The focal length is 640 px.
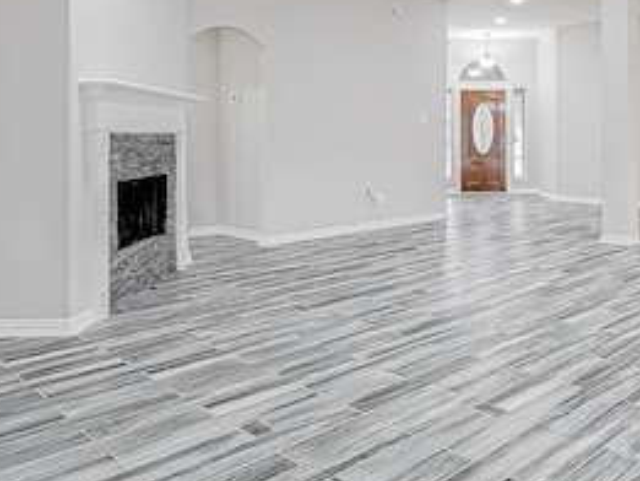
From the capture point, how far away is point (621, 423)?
249 cm

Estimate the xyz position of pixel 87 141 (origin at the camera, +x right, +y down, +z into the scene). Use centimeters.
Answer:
(-139, -63, 402)

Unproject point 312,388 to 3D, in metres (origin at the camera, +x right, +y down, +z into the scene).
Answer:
(-0.01, 0.63, 3.00)

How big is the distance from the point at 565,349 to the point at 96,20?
11.1ft

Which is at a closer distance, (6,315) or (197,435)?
(197,435)

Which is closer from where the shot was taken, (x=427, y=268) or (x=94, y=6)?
(x=94, y=6)

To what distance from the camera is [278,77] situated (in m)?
6.71

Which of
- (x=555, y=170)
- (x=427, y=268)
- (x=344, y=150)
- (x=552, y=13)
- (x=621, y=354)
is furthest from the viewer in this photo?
(x=555, y=170)

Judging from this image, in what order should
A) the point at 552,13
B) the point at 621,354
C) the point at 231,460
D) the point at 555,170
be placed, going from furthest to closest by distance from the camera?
the point at 555,170, the point at 552,13, the point at 621,354, the point at 231,460

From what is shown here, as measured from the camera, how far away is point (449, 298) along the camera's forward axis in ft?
14.6

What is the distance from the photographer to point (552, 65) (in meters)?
10.8

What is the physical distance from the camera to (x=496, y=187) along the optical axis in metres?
12.0

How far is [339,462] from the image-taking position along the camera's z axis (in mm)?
2349

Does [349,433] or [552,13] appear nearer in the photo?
[349,433]

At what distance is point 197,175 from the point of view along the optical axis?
7526 millimetres

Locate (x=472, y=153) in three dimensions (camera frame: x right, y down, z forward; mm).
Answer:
(2970, -1704, 11924)

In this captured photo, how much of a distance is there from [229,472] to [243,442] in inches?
7.8

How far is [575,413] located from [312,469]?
1.08 m

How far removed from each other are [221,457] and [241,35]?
17.8 ft

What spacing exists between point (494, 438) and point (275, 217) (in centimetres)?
470

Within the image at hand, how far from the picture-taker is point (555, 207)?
977cm

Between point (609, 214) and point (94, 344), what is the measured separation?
16.8 ft

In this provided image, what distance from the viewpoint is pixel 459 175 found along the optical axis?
12139mm
